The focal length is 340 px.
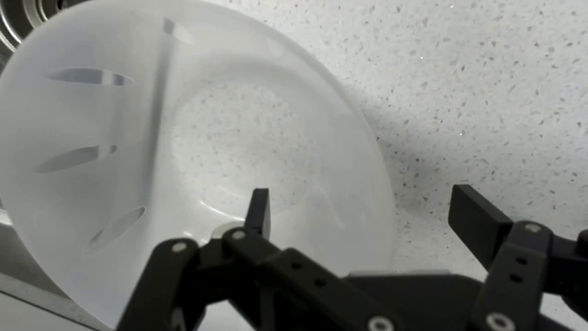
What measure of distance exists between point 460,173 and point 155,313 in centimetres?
19.7

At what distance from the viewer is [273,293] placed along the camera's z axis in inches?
3.70

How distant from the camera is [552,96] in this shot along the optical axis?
0.188m

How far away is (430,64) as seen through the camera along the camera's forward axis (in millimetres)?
193

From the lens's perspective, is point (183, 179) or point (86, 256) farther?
point (183, 179)

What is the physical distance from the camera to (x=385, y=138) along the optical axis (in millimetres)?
216

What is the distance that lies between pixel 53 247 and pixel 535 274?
22.8 cm

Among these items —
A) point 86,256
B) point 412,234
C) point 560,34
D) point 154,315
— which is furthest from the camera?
point 412,234

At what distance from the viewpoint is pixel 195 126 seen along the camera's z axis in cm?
23.4

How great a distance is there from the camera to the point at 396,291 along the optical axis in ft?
0.289

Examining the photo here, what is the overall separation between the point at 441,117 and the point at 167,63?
171mm

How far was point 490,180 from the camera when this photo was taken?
215mm

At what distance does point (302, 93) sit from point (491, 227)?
0.424 feet

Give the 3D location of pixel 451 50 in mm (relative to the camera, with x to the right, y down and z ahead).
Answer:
(86, -62, 188)

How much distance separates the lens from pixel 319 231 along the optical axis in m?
0.245

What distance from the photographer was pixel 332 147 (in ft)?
0.734

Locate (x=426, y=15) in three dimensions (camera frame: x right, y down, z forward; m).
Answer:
(0.071, -0.079, 0.183)

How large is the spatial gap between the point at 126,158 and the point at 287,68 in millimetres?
129

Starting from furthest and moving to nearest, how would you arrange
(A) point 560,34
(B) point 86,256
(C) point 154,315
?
(B) point 86,256
(A) point 560,34
(C) point 154,315

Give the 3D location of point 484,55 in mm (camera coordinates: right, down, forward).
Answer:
(104, -59, 186)

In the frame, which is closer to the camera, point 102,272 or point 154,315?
point 154,315

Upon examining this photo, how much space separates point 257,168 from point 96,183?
106mm

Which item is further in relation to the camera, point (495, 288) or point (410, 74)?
point (410, 74)
